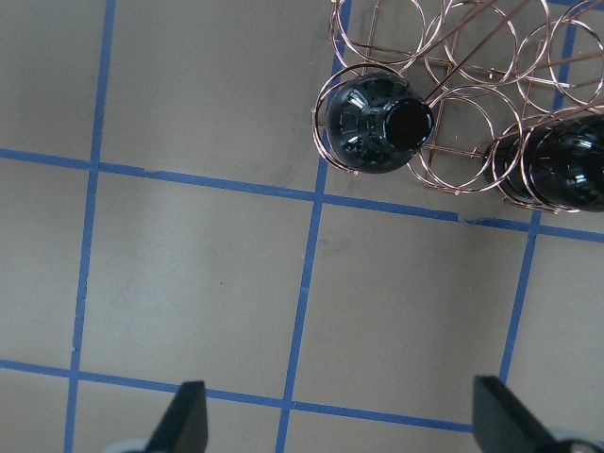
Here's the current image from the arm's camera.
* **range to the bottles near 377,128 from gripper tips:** 0.130 m
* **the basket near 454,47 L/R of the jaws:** right
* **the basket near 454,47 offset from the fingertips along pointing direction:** 0.323 m
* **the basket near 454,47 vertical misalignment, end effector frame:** 0.210 m up
